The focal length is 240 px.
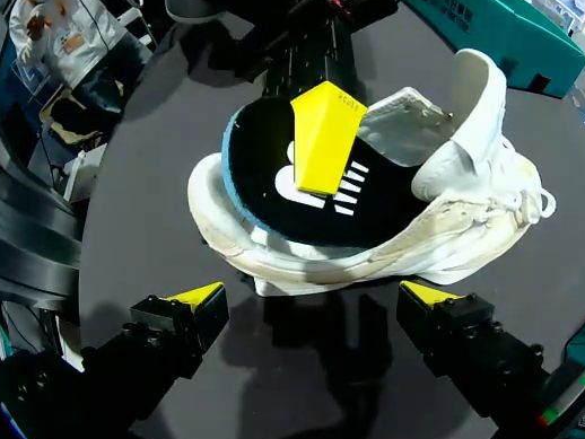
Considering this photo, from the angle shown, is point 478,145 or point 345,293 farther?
point 345,293

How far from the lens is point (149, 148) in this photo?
0.896ft

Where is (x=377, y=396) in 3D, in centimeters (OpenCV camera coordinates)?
(6.6, 15.0, 14.9)

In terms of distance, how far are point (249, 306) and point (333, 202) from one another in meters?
0.136

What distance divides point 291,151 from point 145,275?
0.219 meters

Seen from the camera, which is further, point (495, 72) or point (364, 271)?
point (364, 271)

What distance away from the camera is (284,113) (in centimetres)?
8.5

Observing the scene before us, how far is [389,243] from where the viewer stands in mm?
96

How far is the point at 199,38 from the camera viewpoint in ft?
1.210

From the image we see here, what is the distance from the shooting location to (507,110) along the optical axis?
214mm

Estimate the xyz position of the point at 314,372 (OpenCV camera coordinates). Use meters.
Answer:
(0.015, 0.126, 0.166)

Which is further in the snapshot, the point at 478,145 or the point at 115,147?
the point at 115,147

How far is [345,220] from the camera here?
100mm

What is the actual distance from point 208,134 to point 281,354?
0.805 feet

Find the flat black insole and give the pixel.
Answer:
(319,205)

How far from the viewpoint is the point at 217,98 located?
28.3cm

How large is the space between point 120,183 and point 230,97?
191 mm

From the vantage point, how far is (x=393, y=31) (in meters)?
0.298
